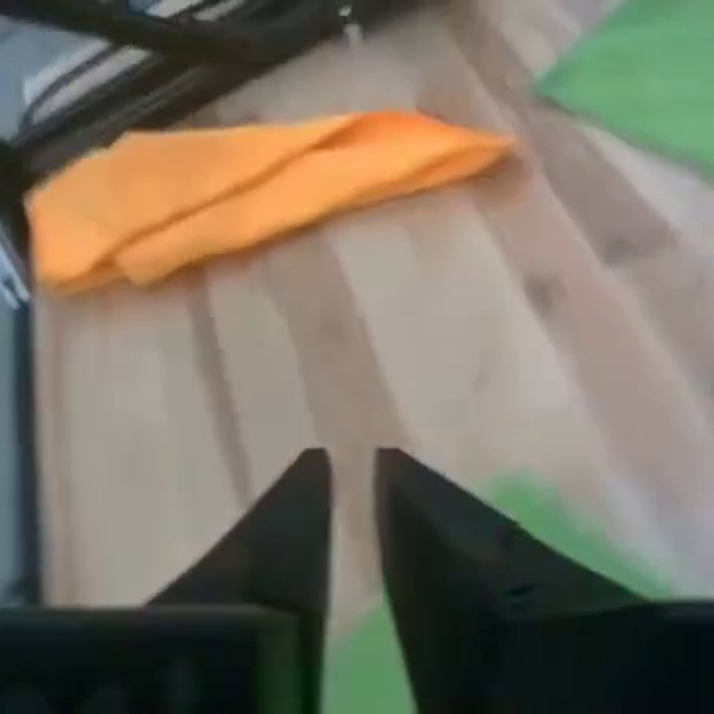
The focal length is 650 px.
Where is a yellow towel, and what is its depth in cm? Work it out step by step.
Location: (179, 197)
Opposite edges: (32, 245), (416, 115)
Apparent span = √((416 - 32)² + (245 - 115)²) = 405 px
Physical span ≈ 28.7 cm
Depth = focal length · physical span / apparent span = 650 · 28.7 / 405 = 46.1 cm
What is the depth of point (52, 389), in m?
0.456
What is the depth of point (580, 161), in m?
0.376
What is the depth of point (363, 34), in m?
0.495
